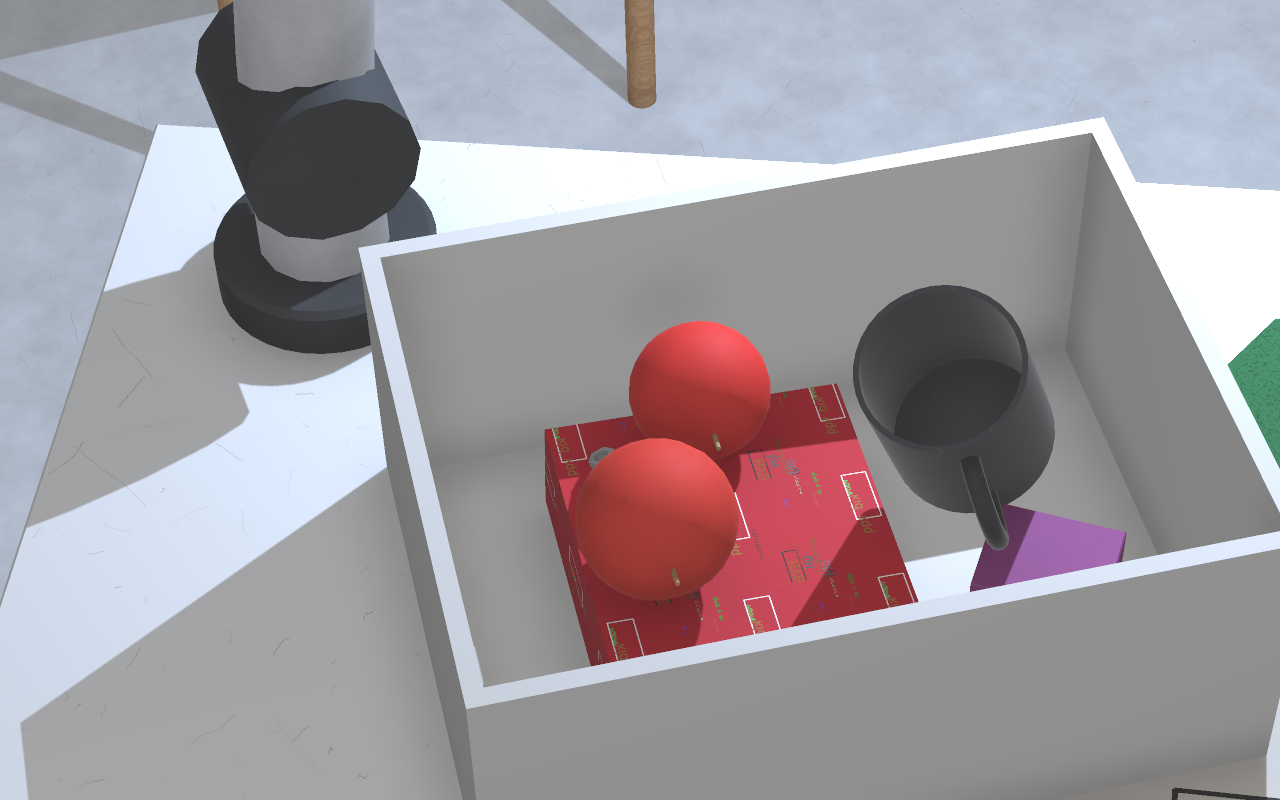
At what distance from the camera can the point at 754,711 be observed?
1.36 metres

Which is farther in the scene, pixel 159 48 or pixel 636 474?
pixel 159 48

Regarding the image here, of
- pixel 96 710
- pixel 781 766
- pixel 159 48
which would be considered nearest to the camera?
pixel 781 766

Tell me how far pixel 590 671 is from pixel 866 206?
1.159ft

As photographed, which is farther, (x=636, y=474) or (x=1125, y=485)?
(x=1125, y=485)

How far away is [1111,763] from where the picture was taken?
1459 millimetres

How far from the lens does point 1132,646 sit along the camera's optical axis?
4.556 feet

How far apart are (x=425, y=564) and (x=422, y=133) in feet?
4.84

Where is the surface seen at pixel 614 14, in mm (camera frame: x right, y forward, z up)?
(-26, 2967, 389)

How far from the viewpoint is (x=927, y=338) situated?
58.10 inches

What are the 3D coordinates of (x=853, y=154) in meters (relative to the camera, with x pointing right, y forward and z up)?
(0.205, 2.820, 0.235)

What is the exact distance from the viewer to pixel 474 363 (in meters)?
1.57

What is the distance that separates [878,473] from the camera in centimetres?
161.5

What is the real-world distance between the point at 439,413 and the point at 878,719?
1.104 feet

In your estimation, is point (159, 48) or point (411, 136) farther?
point (159, 48)

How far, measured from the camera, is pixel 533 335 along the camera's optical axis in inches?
61.69

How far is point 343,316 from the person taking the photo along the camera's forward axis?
1.67 metres

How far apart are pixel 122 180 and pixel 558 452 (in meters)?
1.37

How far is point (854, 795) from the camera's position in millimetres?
1427

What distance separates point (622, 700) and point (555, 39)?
1691mm

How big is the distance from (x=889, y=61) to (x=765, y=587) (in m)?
1.50

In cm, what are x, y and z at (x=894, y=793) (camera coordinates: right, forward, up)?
(12.4, 143.4, -19.2)

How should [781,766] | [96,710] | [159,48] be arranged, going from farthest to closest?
[159,48]
[96,710]
[781,766]
